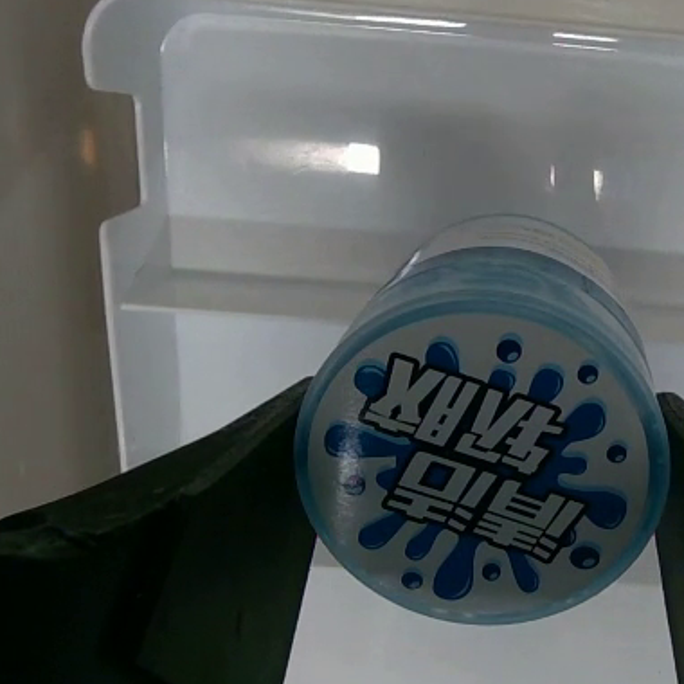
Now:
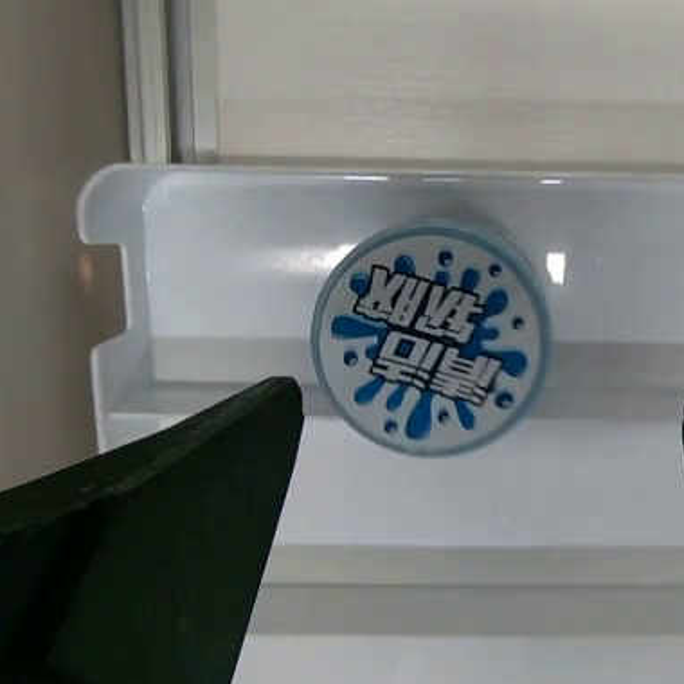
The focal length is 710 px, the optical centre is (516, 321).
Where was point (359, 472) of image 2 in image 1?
hidden
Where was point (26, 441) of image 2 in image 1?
[20, 328]
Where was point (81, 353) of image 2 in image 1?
[84, 228]
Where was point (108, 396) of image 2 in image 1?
[119, 284]
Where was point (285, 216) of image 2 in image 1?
[332, 76]
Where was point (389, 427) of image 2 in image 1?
moved
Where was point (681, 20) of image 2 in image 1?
out of view
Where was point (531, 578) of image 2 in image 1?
hidden
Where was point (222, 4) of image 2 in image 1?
out of view
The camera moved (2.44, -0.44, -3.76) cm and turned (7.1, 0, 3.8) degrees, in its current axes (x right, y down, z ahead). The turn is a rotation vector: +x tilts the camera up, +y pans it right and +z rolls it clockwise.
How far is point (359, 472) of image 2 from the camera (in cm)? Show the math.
Match in image 1: hidden, so can't triangulate
Estimated depth ~ 26.6 cm
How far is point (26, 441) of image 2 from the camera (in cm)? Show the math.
Match in image 1: (20, 328)
Lens distortion: too large to triangulate
Estimated depth ~ 24.1 cm
